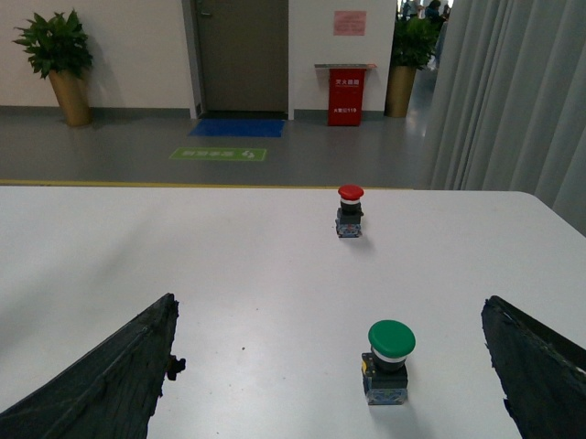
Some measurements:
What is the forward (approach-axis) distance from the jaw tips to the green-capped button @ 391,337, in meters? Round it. 0.13 m.
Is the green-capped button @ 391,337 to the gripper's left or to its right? Right.
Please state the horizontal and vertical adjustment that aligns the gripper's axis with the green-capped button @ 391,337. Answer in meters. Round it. Right 0.07 m / down 0.15 m.
